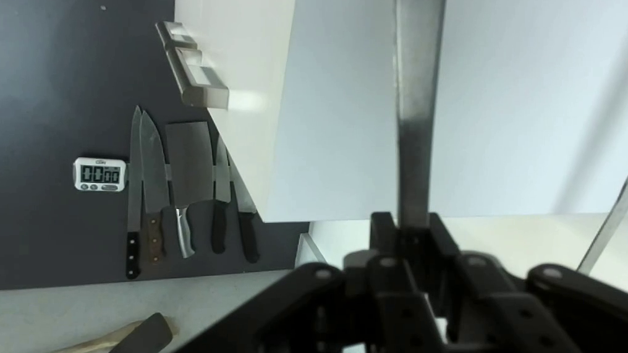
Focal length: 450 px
From the silver utensil at x=417, y=91 to the surface at x=610, y=97 it is 272 mm.
The distance from the camera to the silver utensil at x=417, y=91 is 121 mm.
The camera's distance to the surface at x=199, y=340 comes out to 94 mm.
Depth-wise, of the surface at x=610, y=97 and the surface at x=517, y=237, the nearer is the surface at x=610, y=97.
The distance between the lens and the surface at x=578, y=241 is 425 mm.
Between the surface at x=555, y=122 and the surface at x=483, y=36, the nearer to the camera turns out to be the surface at x=483, y=36.
